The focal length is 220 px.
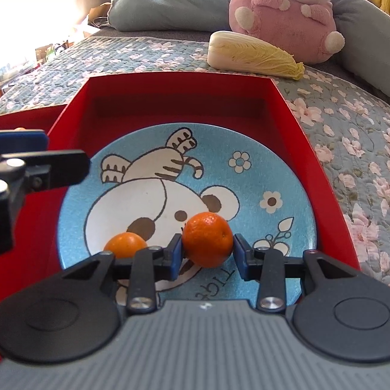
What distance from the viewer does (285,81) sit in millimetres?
364

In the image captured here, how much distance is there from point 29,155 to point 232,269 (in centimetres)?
15.1

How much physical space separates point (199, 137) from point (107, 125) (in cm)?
12.6

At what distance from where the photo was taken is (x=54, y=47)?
1.003m

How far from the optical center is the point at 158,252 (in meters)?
0.100

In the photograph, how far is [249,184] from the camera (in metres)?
0.206

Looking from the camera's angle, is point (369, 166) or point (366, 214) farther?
point (369, 166)

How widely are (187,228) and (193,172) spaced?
0.306 ft

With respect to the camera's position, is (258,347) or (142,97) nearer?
(258,347)

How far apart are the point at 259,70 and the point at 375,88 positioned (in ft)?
1.289

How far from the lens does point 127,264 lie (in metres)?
0.087

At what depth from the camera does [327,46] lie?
0.379 metres

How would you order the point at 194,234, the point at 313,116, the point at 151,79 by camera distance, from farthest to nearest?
the point at 313,116
the point at 151,79
the point at 194,234

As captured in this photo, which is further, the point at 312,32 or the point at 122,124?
the point at 312,32

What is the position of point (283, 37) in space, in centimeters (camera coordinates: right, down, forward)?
(20.6, -36.8, 39.8)

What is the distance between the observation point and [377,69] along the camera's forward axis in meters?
0.376

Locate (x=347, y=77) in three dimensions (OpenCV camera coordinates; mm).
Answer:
(431, -332, 455)

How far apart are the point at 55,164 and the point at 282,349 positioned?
0.115 meters

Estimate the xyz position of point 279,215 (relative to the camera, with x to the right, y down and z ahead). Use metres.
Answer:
(0.073, 0.018, 0.182)

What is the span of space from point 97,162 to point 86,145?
0.071m

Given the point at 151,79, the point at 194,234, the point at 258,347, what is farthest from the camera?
the point at 151,79

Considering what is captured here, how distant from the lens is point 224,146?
219 millimetres

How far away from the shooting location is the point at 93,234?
16.7cm
